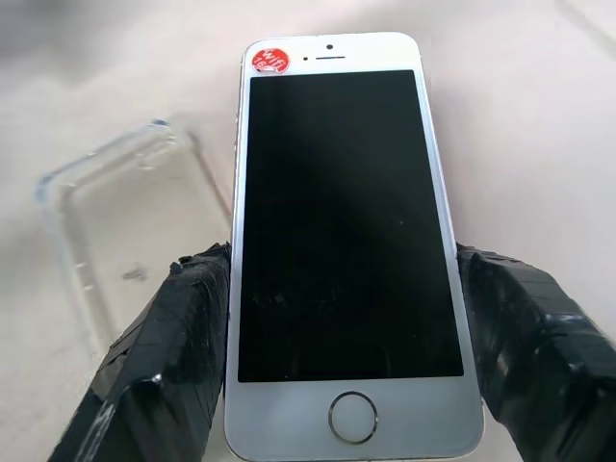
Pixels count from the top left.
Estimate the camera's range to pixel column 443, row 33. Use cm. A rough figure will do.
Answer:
Approx. 15 cm
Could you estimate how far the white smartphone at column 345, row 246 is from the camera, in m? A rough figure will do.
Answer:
Approx. 0.09 m
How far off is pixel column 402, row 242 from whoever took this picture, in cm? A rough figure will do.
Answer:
Approx. 9 cm
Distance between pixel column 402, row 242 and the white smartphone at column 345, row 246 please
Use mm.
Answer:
Approx. 14 mm
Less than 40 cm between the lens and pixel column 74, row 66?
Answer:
Yes
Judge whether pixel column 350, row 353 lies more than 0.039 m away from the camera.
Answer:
Yes
